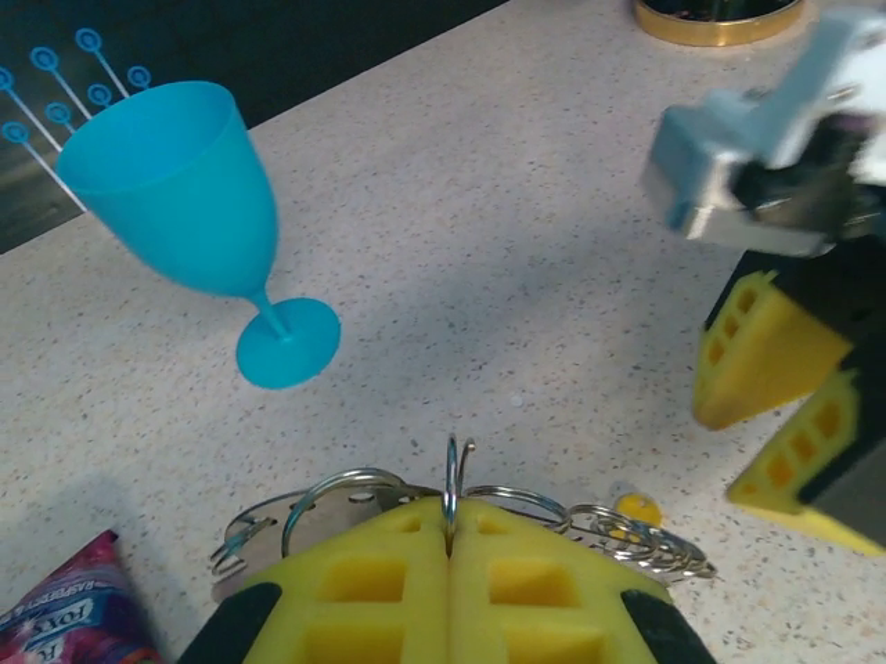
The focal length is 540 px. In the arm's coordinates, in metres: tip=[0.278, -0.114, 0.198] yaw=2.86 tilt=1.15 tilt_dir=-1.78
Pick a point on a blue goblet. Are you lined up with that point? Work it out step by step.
Blue goblet: at (194, 208)
Where the gripper would land if it went straight down: below the image
Gap right in the image ≈ -0.119 m
Gap up in the image ≈ 0.154 m
Image right, in the arm's axes = (cos(yaw), sin(yaw)) = (cos(2.86), sin(2.86)) = (-0.961, 0.278)
Image up, in the arm's axes = (-sin(yaw), cos(yaw)) = (-0.278, -0.961)
Move = gap right × image right + gap up × image up = -0.119 × (-0.961, 0.278) + 0.154 × (-0.278, -0.961) = (0.072, -0.181) m
New position = tip + move = (0.278, -0.114) + (0.072, -0.181) = (0.350, -0.295) m
Distance to move = √(0.072² + (-0.181)²) = 0.195 m
Lined up (within 0.02 m)? 0.195 ≥ 0.02, so no
